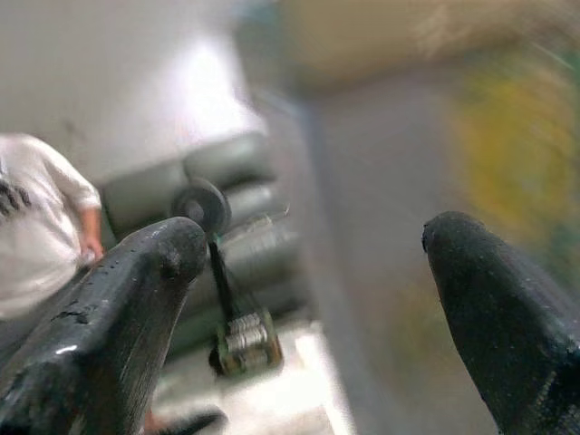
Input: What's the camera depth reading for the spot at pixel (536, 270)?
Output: 6.7 cm
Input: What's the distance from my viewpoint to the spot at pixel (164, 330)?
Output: 8.1 cm
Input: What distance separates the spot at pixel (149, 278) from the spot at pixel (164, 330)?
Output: 1.6 cm
